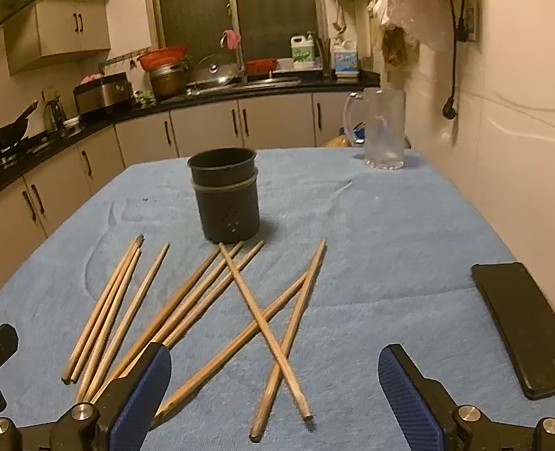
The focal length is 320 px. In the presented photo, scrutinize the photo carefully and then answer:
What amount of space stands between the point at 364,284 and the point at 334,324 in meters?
0.07

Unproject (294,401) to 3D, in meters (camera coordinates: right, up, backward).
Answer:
(0.013, -0.130, -0.211)

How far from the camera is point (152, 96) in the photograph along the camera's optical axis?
6.093 ft

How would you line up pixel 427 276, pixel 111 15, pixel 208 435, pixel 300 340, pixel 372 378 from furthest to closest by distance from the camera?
1. pixel 111 15
2. pixel 427 276
3. pixel 300 340
4. pixel 372 378
5. pixel 208 435

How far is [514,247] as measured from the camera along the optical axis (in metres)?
0.48

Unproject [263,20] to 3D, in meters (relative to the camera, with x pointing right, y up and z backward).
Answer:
(-0.087, 1.377, -1.811)

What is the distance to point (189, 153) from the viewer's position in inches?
64.98

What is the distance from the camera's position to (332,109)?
4.941 ft

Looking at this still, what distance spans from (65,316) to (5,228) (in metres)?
0.88

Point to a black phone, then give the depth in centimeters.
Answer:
[527, 328], 22.8 centimeters

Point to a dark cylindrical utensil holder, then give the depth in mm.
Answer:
[228,199], 360 mm

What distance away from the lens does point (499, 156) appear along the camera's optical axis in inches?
20.60

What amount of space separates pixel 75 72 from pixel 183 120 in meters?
1.10

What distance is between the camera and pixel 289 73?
187.9 centimetres

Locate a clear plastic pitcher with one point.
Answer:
(384,131)

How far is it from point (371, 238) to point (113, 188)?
556 mm

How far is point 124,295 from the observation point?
1.087 feet

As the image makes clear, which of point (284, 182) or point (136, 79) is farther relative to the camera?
point (136, 79)

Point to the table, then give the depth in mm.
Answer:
(384, 224), 423 mm

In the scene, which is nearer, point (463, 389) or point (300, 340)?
point (463, 389)

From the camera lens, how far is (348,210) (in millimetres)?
466
